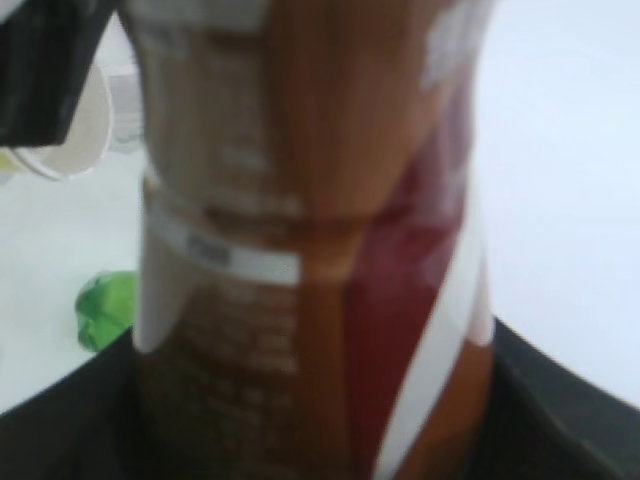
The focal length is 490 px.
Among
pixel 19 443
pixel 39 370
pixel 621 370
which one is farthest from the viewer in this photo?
pixel 621 370

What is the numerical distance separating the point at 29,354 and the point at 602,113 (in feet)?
1.605

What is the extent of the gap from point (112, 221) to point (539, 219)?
37.3cm

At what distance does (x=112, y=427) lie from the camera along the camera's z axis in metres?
0.072

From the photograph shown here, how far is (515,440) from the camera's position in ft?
0.247

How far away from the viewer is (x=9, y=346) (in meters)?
0.277

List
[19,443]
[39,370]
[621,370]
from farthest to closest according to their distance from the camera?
[621,370] > [39,370] > [19,443]

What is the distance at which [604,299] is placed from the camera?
1.477ft

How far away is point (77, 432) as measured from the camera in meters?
0.066

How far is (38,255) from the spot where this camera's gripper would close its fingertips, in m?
0.251

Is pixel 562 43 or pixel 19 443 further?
pixel 562 43

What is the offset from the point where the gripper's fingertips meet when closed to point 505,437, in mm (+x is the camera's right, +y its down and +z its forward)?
(31, 9, -42)

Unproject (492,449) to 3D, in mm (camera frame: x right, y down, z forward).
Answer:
(29, 39, 85)

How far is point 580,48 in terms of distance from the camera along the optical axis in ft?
1.470

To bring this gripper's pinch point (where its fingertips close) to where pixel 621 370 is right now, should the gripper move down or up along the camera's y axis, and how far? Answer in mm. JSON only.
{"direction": "down", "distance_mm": 109}

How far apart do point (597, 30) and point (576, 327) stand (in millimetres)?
270

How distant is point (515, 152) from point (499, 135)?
0.89 inches

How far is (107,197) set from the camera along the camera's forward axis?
14.86 inches

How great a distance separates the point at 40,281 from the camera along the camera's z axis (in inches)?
11.86

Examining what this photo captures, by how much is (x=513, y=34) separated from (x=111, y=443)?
0.477 meters

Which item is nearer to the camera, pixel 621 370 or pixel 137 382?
pixel 137 382

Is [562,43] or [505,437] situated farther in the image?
[562,43]

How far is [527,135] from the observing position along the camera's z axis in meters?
0.462

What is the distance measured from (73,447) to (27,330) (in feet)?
0.884

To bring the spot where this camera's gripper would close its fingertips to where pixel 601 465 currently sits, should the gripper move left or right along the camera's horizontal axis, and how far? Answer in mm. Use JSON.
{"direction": "right", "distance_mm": 33}

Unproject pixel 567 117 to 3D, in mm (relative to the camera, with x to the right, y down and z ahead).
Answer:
(227, -96, 457)

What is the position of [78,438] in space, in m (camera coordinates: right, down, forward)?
(-0.032, 0.028, 0.064)
